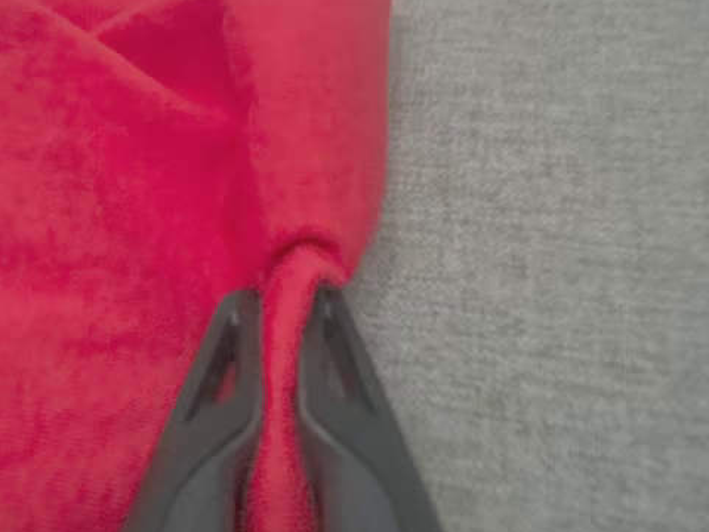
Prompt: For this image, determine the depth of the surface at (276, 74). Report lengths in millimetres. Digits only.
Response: 102

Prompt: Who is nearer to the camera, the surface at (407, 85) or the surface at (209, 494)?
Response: surface at (209, 494)

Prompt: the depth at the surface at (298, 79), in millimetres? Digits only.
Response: 102

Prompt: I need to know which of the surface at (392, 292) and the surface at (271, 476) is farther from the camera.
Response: surface at (392, 292)

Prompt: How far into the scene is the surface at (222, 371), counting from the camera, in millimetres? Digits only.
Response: 82

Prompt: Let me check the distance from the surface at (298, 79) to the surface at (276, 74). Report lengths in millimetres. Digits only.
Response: 3

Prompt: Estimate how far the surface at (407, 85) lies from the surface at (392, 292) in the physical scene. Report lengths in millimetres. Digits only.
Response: 36

